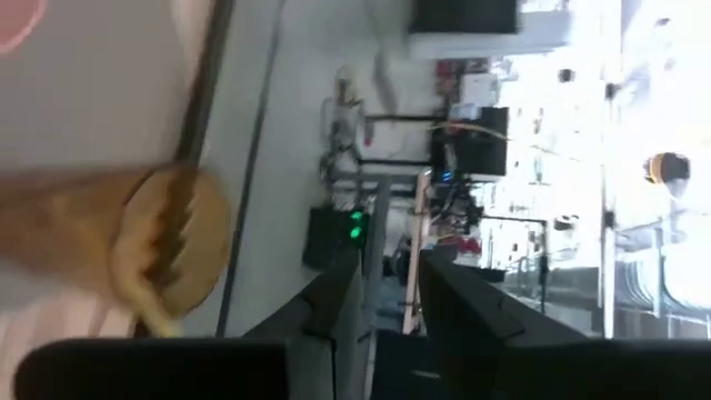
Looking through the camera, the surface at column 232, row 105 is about 1898 mm away.
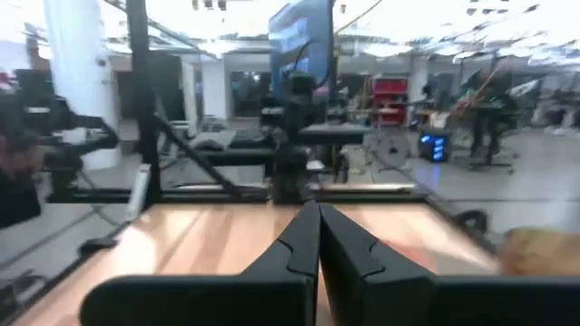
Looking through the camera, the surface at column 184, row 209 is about 735 mm away.
